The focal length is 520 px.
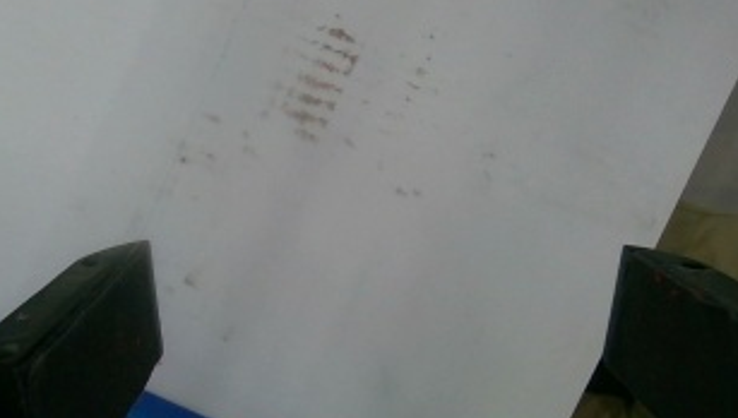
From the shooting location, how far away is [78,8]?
0.319 metres

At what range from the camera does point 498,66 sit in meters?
0.345

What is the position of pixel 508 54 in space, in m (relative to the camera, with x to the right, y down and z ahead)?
(0.088, -0.099, 0.346)

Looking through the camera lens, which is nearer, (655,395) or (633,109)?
(655,395)

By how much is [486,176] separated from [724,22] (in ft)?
0.586

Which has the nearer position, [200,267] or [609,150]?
[200,267]

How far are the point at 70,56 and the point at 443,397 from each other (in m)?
0.320

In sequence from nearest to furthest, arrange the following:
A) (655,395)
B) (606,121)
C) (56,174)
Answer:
(655,395) → (56,174) → (606,121)

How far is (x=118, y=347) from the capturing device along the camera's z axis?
78mm

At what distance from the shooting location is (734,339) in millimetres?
71

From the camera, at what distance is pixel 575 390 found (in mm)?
340

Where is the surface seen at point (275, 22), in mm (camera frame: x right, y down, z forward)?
(-60, -118, 332)

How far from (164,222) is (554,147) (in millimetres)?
253

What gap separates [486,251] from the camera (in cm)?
34.1

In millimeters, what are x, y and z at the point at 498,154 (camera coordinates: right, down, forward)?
(82, -34, 345)

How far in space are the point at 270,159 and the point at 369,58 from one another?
0.090 meters

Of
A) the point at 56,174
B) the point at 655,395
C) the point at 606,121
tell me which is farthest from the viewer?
the point at 606,121

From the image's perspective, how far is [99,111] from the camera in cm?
31.7

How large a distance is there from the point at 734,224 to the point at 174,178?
456 mm

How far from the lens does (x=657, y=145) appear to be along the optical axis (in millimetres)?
350

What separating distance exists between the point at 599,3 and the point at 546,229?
0.484ft

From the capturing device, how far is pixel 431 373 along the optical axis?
0.333 meters
